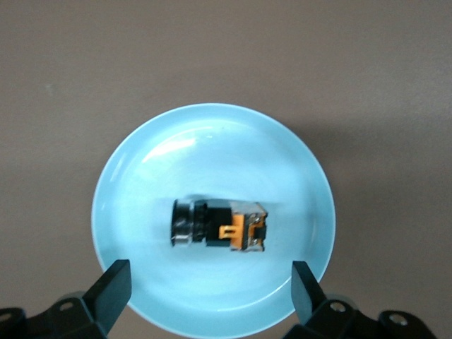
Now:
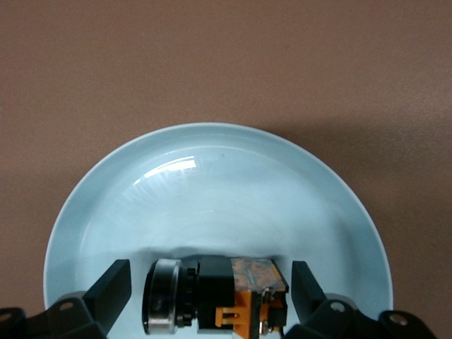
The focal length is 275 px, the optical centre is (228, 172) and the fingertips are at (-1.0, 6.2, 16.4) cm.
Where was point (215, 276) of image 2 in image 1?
[218, 208]
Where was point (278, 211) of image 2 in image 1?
[262, 168]
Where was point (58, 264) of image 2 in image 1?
[102, 206]
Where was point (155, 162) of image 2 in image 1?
[172, 132]
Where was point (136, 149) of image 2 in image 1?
[160, 122]
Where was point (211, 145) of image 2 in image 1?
[214, 120]
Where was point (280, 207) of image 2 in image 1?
[264, 165]
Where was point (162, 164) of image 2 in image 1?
[177, 134]
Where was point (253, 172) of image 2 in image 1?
[244, 140]
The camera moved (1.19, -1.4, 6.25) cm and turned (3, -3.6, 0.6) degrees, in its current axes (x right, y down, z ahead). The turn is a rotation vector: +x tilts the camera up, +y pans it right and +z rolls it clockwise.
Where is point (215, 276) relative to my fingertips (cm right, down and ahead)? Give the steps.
In image 1: (218, 208)
Lens distortion: small
Corrected for the turn = (218, 208) rotated by (-3, 3.6, -0.6) degrees = (236, 223)
Disparity in y = 223 − 276 = -53 px
Pixels from centre = 223 − 172 = 51 px
Depth = (focal length × move down − pixels from centre × move ahead) / disparity = (275 × (-1.4) − 51 × 6.25) / (-53) = (-385 − 318.75) / (-53) = -703.75 / (-53) = 13.3 cm
Right of the camera = (x − centre x) × depth / focal length = (215 − 228) × 13.3 / 275 = -0.6 cm
Down from the camera = (y − centre y) × depth / focal length = (276 − 172) × 13.3 / 275 = 5.0 cm
From the fingertips = (right, down, depth) − fingertips = (-0.6, 5.0, 13.3) − (-1.0, 6.2, 16.4) = (0.4, -1.2, -3.1) cm
Between the fingers? maybe
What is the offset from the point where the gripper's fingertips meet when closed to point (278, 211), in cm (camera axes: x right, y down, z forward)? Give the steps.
In image 1: (262, 168)
Lens distortion: small
Corrected for the turn = (262, 168) rotated by (-3, 3.6, -0.6) degrees = (280, 182)
Disparity in y = 182 − 211 = -29 px
Pixels from centre = 182 − 172 = 10 px
Depth = (focal length × move down − pixels from centre × move ahead) / disparity = (275 × (-1.4) − 10 × 6.25) / (-29) = (-385 − 62.5) / (-29) = -447.5 / (-29) = 15.4 cm
Right of the camera = (x − centre x) × depth / focal length = (278 − 228) × 15.4 / 275 = 2.8 cm
Down from the camera = (y − centre y) × depth / focal length = (211 − 172) × 15.4 / 275 = 2.2 cm
From the fingertips = (right, down, depth) − fingertips = (2.8, 2.2, 15.4) − (-1.0, 6.2, 16.4) = (3.8, -4.0, -1.0) cm
Between the fingers? no
